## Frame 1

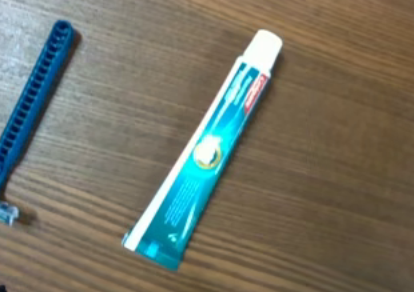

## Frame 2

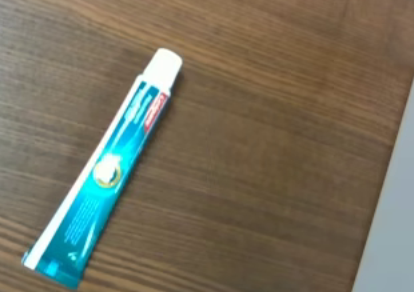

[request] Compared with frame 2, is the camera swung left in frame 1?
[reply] Yes.
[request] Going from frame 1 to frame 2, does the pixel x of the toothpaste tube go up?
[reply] No.
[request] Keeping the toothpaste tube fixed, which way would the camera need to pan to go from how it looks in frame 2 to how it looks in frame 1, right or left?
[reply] Left.
